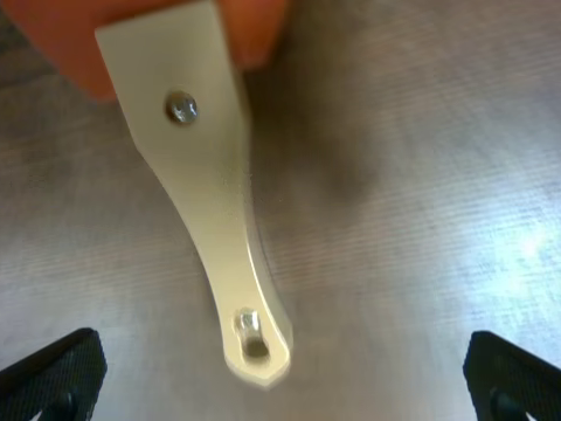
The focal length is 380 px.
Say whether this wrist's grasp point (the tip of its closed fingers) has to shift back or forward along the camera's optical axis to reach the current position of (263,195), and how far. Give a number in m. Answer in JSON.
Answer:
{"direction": "forward", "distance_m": 0.038}

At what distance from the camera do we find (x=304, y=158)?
0.126m

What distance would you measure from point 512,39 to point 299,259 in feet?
0.313

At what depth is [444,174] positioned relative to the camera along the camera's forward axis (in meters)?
0.124

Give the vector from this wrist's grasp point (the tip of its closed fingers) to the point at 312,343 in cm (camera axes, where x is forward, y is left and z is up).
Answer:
(6.1, -1.3, -2.0)

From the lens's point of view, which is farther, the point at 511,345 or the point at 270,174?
the point at 270,174

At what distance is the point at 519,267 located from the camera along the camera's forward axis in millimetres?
134

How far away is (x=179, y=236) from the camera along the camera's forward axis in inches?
5.58

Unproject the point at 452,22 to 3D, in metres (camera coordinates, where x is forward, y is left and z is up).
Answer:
(0.107, -0.049, 0.053)

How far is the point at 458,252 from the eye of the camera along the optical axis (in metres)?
0.134

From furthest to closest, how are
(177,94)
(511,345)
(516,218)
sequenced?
(516,218), (177,94), (511,345)

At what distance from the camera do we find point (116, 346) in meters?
0.166

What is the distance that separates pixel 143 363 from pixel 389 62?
157mm

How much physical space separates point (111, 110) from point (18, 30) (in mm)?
36

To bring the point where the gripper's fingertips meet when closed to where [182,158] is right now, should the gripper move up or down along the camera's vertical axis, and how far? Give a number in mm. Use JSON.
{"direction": "up", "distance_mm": 50}

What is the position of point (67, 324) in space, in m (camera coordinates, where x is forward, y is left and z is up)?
(0.164, 0.093, -0.050)

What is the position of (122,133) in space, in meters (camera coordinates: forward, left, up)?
(0.128, 0.054, 0.026)

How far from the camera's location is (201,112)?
10.6 centimetres

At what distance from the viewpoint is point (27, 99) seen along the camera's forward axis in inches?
4.97

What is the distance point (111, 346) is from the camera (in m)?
0.167

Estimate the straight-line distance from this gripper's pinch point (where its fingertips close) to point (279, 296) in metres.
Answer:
0.054

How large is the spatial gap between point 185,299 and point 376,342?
0.079 meters

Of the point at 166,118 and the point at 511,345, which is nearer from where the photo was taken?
the point at 511,345

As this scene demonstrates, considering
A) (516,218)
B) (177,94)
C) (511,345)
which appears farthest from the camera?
(516,218)

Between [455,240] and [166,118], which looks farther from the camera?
[455,240]

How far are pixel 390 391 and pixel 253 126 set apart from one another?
125mm

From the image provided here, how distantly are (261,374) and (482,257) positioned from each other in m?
0.092
